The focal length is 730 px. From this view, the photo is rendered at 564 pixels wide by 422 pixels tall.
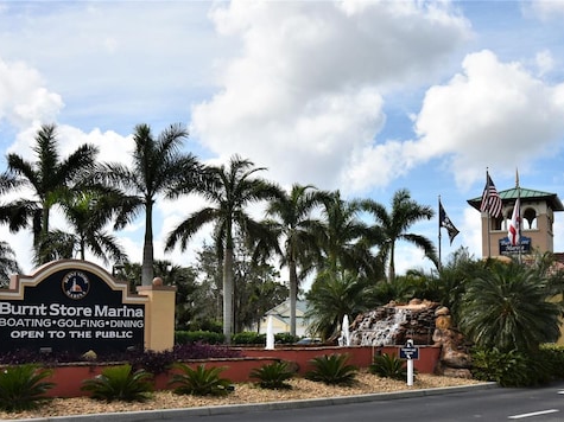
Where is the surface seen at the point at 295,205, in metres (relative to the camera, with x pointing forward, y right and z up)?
(37.01, 0.67, 0.27)

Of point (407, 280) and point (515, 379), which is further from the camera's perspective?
point (407, 280)

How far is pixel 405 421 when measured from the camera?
13.4m

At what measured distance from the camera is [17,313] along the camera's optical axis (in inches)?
626

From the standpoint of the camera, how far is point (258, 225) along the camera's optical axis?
3224 centimetres

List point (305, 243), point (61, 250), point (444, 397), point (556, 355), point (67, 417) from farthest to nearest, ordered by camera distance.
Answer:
point (305, 243)
point (61, 250)
point (556, 355)
point (444, 397)
point (67, 417)

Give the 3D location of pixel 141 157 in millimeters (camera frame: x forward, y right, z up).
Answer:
(29560, -5627, 2174)

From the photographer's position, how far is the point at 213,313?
67.6 m

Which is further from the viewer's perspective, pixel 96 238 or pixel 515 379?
pixel 96 238

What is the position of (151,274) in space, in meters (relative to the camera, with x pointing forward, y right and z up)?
(29.18, -5.18, -2.52)

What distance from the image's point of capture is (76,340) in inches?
651

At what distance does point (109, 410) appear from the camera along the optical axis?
1339cm

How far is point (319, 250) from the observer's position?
37949 mm

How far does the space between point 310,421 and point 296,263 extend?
2537 centimetres

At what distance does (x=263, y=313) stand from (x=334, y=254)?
32785 millimetres

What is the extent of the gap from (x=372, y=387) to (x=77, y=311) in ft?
24.7

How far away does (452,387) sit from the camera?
65.4 feet

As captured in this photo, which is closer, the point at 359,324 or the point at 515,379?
the point at 515,379

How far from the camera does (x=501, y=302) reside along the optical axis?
895 inches

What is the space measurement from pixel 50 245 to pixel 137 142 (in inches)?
224

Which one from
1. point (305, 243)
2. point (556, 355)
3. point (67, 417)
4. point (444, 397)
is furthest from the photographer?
point (305, 243)

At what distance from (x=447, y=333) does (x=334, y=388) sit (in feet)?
23.3

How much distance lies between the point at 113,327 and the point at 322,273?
2432cm
